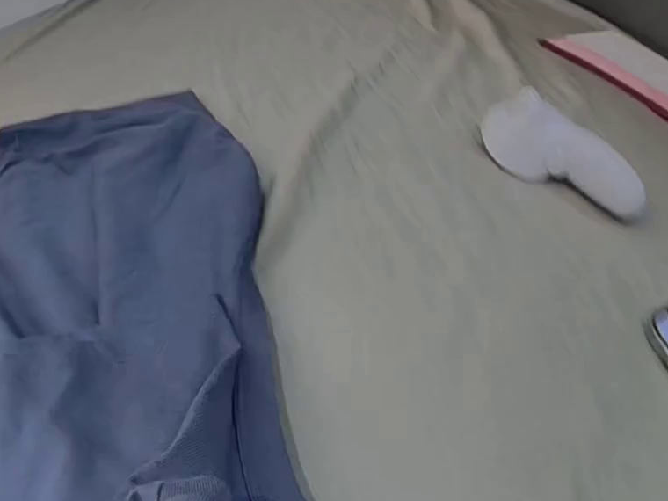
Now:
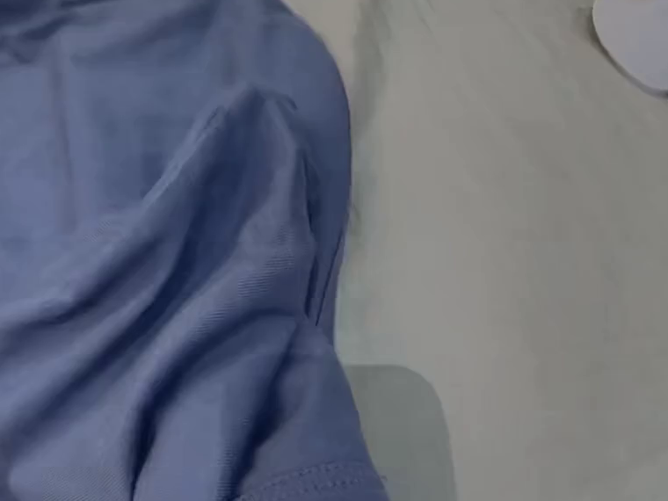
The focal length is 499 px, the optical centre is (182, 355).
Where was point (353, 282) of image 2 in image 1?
[284, 341]
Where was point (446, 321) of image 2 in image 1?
[343, 359]
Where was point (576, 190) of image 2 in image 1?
[444, 268]
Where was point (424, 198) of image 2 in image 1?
[333, 287]
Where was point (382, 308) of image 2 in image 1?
[301, 355]
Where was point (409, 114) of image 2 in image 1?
[329, 233]
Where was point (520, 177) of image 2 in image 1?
[403, 265]
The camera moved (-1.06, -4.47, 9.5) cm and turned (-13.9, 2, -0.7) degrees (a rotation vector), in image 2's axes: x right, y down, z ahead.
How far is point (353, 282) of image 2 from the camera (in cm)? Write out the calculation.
Match in image 1: (284, 341)
Lens distortion: too large to triangulate
Depth by eye ≈ 15.5 cm
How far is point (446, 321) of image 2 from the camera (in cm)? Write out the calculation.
Match in image 1: (343, 359)
Lens distortion: too large to triangulate
Depth by eye ≈ 14.3 cm
